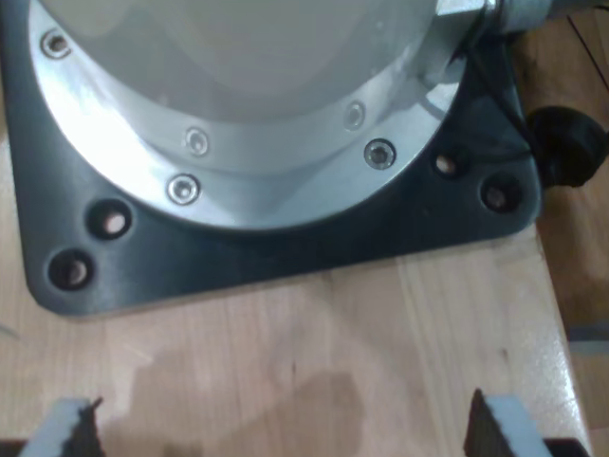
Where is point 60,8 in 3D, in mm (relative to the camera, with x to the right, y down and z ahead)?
(-45, -40, 120)

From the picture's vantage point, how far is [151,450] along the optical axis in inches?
6.94

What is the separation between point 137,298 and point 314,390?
0.06 metres

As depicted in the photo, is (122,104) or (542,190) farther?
(542,190)

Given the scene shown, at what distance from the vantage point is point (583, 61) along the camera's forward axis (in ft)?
3.35

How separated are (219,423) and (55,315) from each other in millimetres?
55

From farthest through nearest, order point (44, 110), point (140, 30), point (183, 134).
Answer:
point (44, 110) > point (183, 134) > point (140, 30)

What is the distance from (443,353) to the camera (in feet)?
0.61

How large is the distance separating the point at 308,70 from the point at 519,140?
9.2 cm

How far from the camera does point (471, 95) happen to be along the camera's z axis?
0.640 ft

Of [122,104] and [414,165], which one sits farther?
[414,165]

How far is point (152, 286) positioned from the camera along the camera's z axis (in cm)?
18.0

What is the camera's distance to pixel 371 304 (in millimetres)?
186

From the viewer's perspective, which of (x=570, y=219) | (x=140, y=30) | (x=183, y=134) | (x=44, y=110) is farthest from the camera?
(x=570, y=219)

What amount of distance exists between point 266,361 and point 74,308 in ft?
0.18

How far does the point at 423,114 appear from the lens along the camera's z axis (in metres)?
0.18

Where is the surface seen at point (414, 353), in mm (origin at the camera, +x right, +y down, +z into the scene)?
(32, 36, 184)

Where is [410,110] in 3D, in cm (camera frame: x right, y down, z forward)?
(2.9, -3.3, 18.0)

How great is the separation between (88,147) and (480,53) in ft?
0.38

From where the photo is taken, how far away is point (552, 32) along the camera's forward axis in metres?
1.02

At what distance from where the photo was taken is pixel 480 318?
18.7 cm

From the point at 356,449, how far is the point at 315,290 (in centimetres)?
4.5

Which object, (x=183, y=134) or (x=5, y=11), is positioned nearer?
(x=183, y=134)
